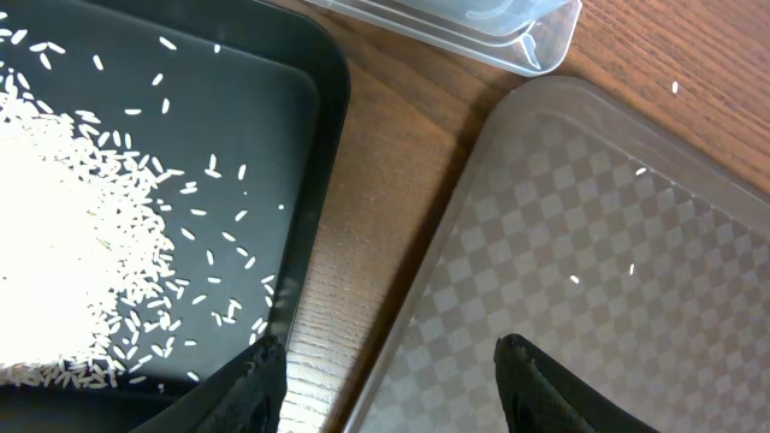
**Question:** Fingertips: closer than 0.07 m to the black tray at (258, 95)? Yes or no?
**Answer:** No.

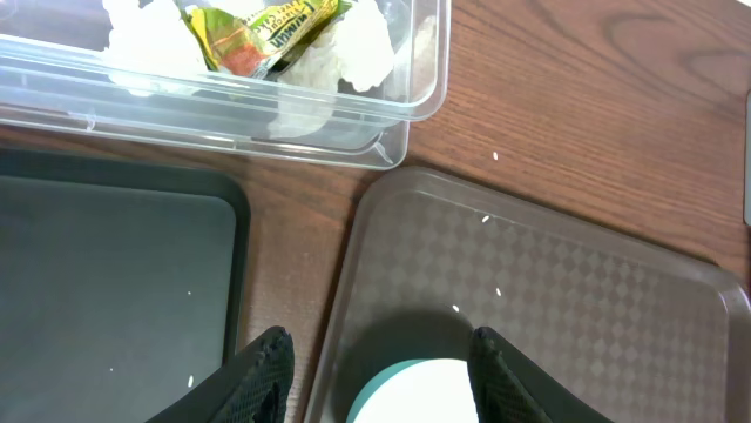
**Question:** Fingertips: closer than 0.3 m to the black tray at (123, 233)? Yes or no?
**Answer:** Yes.

